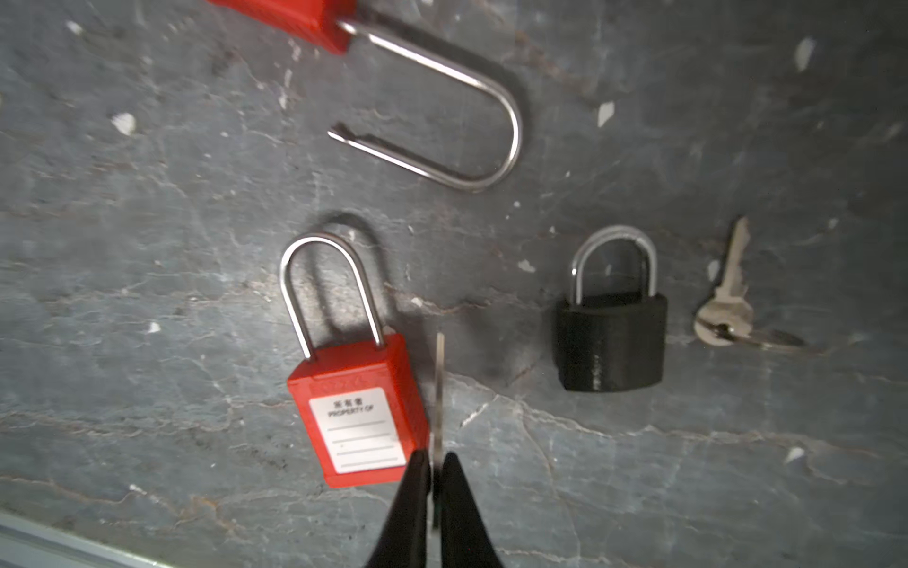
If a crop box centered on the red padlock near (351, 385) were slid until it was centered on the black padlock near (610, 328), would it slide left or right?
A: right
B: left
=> A: right
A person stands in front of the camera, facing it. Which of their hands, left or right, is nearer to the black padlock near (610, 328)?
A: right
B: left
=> B: left
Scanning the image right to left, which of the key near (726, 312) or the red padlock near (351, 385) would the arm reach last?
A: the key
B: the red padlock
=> B: the red padlock
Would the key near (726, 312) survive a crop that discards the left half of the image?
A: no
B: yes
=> B: yes
